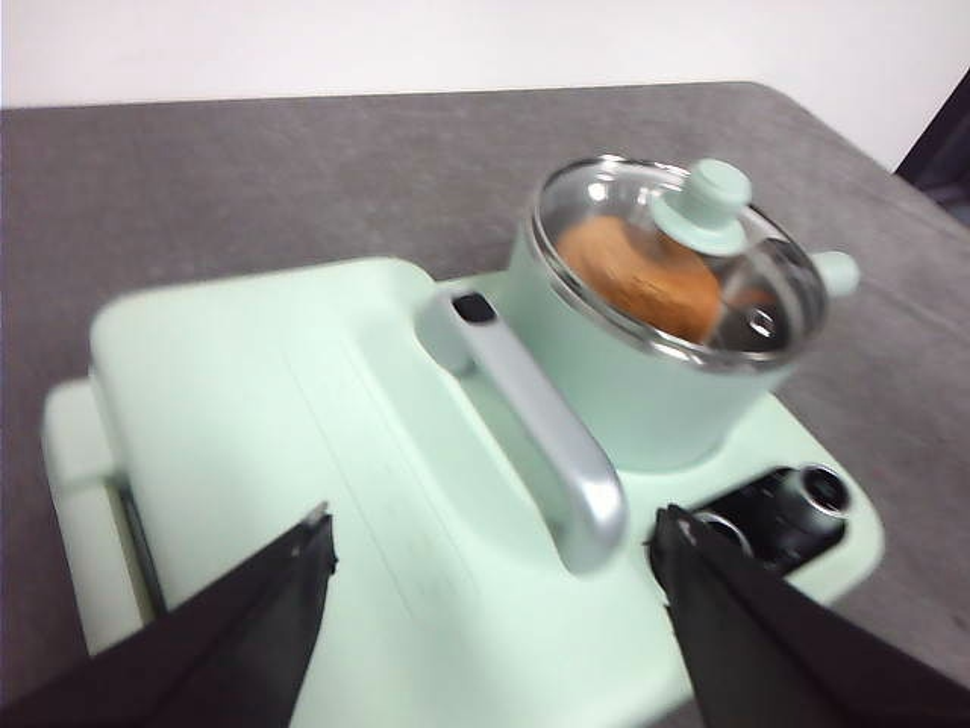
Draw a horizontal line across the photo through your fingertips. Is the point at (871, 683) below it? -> yes
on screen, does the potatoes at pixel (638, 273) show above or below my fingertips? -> above
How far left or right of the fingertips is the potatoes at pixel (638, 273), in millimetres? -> right 69
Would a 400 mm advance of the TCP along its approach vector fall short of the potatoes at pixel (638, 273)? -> no
